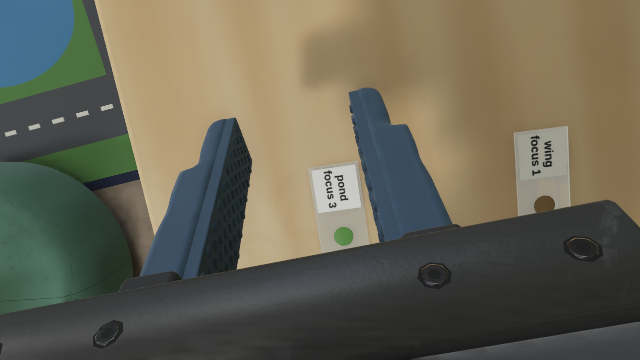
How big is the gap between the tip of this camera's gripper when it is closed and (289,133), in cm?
5.4

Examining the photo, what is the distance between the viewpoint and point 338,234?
21.1 centimetres

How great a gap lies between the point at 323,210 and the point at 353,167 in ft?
0.09

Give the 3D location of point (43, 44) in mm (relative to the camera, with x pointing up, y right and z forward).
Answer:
(314, -640, 957)

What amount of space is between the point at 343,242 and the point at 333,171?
37 millimetres

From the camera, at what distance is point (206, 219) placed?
103 millimetres

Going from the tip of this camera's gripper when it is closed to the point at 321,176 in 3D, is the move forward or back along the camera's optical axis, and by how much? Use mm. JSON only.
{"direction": "forward", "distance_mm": 55}

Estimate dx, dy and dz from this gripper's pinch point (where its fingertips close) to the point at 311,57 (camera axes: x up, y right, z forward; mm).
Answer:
(40, 4, 46)

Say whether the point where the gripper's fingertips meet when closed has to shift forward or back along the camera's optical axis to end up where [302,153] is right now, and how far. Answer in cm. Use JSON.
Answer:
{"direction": "forward", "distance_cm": 5.5}

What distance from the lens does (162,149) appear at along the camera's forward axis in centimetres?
21.0

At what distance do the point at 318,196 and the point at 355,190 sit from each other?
0.02 meters

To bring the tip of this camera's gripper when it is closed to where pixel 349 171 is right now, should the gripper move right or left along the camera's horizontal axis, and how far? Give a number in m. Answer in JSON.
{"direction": "right", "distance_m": 0.023}

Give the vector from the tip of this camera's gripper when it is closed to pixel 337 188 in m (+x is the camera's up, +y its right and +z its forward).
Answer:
(-0.023, 0.017, 0.056)

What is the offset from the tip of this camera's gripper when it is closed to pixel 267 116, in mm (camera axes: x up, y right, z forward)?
(12, -18, 52)

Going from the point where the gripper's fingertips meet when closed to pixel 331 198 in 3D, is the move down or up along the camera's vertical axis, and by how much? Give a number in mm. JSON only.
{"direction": "down", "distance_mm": 28}

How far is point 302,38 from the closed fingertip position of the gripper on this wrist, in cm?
6.6

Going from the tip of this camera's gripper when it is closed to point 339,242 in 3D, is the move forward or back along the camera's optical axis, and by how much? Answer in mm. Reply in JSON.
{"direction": "forward", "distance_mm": 61}

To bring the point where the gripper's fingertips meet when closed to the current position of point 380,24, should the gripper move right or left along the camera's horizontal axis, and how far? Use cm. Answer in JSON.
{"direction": "right", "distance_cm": 3.6}

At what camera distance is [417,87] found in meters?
0.20

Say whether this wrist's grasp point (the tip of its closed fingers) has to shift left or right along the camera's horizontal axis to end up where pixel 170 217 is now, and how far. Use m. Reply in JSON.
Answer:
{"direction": "left", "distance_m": 0.030}
